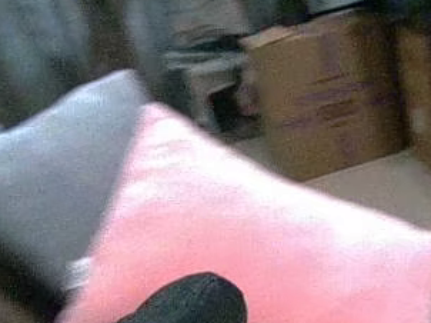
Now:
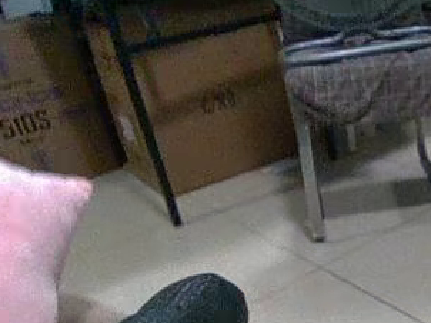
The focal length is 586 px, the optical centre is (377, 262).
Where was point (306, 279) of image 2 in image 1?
out of view
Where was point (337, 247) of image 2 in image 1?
out of view
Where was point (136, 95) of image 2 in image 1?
out of view
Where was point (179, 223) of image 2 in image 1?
out of view
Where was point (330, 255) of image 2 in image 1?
out of view
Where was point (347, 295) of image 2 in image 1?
out of view
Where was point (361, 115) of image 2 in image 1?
out of view
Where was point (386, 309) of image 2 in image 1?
out of view
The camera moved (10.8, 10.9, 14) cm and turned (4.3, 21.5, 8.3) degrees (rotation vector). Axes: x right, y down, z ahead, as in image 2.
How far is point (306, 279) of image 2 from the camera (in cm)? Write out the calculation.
In image 1: out of view, so can't triangulate
Depth by eye ≈ 128.5 cm
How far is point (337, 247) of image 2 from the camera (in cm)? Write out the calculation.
In image 1: out of view, so can't triangulate
Depth by eye ≈ 138.4 cm
